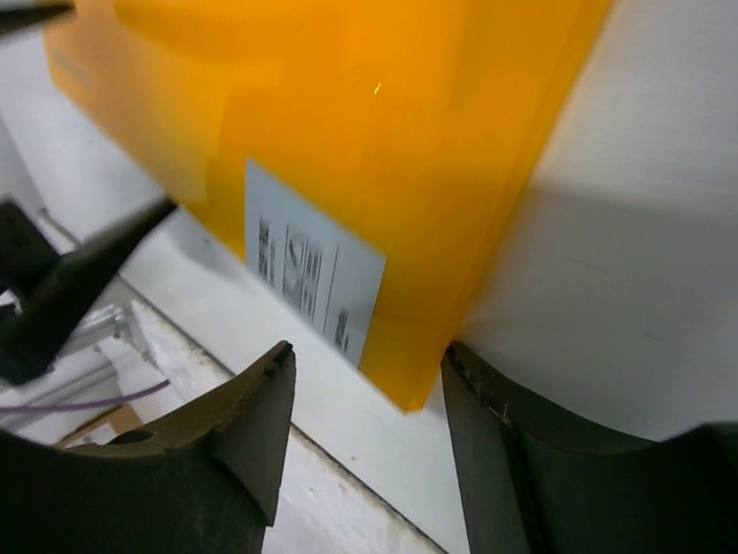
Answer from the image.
Operator: How far does the label near (311,272) sit from point (516,40)? Don't use digits.
Robot: Eleven centimetres.
Operator: distance from camera to the folder near (381,115)? Don't use digits.
Robot: Twelve centimetres.
Operator: Depth estimate for the label near (311,272), please. Don't use digits.
Robot: Eighteen centimetres.
Operator: Which is nearest the camera out of point (187,70) and point (707,361)?
Robot: Point (707,361).
